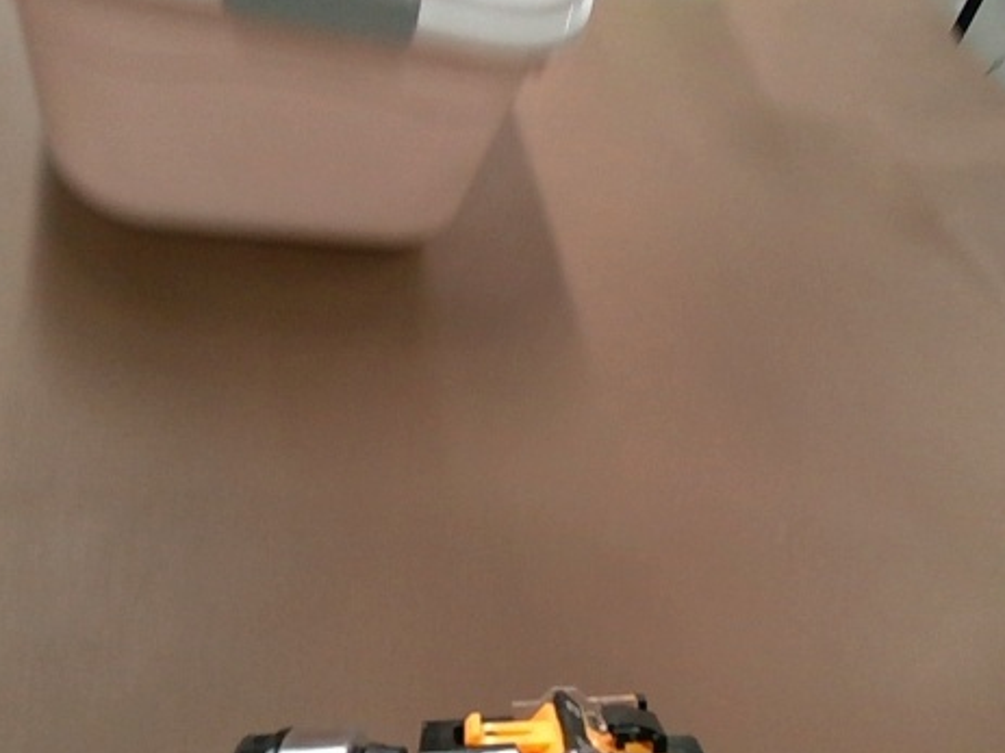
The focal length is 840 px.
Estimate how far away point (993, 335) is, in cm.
58.5
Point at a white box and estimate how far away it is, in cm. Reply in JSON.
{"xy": [248, 77], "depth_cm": 30.8}
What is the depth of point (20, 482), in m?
0.308
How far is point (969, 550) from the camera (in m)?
0.455
